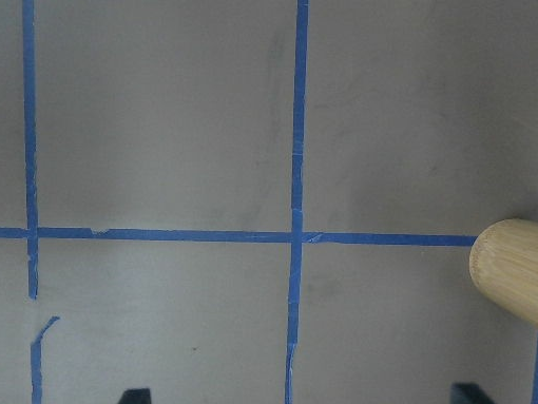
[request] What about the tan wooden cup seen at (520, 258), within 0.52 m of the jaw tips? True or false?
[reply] true
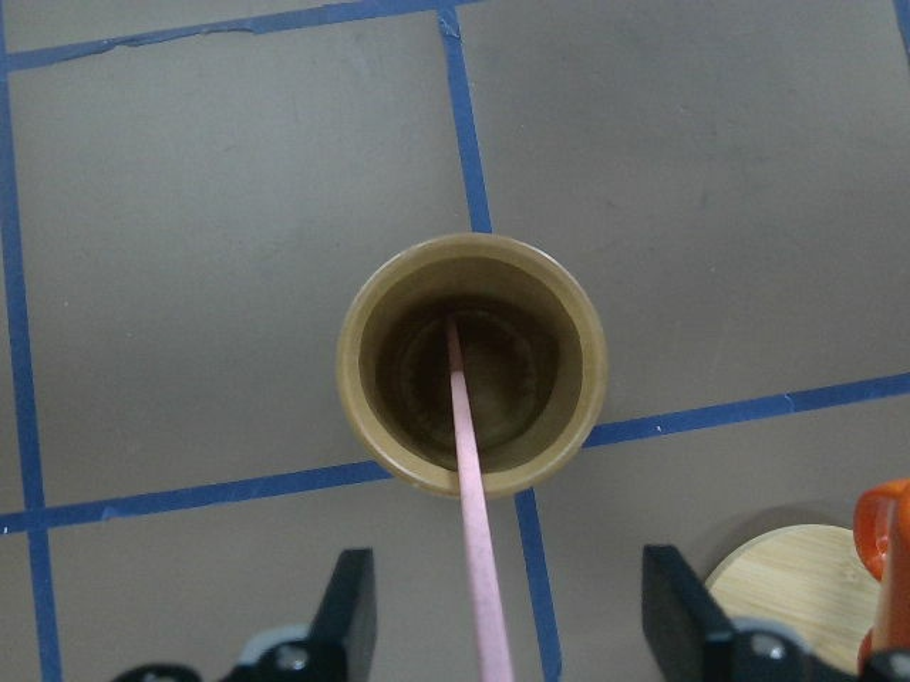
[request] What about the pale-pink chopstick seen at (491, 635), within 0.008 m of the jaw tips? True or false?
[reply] false
